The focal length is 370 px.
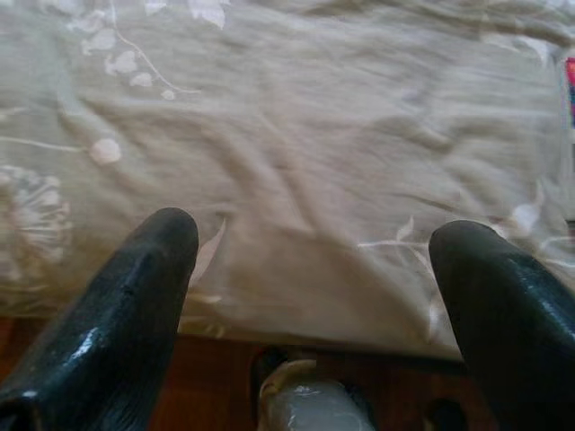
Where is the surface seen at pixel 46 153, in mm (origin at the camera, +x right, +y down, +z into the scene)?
(-168, -44, 250)

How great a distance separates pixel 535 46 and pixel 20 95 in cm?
41.2

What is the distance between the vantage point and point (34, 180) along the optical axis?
0.25 m

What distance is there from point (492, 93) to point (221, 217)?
0.782 ft

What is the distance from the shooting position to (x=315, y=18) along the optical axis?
293mm

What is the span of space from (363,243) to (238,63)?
0.17 meters

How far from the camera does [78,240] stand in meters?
0.25

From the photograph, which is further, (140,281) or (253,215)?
(253,215)

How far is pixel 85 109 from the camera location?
25.9cm

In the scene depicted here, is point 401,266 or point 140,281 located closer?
point 140,281

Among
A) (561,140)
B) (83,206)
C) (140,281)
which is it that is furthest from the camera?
(561,140)

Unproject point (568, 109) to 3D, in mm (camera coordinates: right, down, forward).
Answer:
(229, -87, 289)

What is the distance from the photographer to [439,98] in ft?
0.93

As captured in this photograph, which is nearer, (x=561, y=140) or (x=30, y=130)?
(x=30, y=130)

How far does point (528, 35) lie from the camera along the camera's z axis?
30.6 cm

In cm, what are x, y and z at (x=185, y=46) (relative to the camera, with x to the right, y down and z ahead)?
(-7.9, -13.2, 27.7)

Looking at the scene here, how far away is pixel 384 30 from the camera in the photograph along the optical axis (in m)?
0.30

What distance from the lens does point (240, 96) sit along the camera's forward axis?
270 millimetres

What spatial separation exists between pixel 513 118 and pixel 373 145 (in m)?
0.12

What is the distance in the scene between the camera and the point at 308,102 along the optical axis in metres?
0.27

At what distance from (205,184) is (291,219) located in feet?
0.21

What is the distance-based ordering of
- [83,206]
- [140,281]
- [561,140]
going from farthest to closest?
[561,140] > [83,206] > [140,281]

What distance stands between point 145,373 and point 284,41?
27.6 cm
